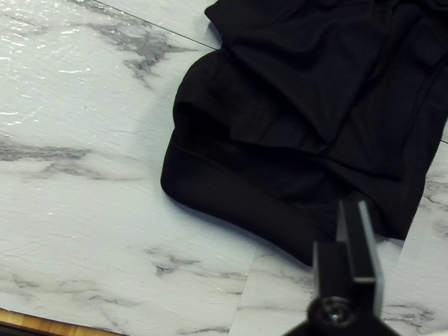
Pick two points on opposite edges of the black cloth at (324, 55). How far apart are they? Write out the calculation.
Physical size ~ 24.1 cm
Opposite edges: (216, 2), (447, 115)
Size in the image = sqrt((447 - 216)**2 + (115 - 2)**2) = 257 px
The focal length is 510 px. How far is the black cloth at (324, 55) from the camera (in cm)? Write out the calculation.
Distance = focal length * physical size / size in the image = 510 * 24.1 / 257 = 47.8 cm
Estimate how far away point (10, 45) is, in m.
0.414
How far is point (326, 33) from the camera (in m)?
0.452
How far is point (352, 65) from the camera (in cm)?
45.6
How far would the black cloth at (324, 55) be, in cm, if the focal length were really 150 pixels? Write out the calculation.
Distance = focal length * physical size / size in the image = 150 * 24.1 / 257 = 14.1 cm
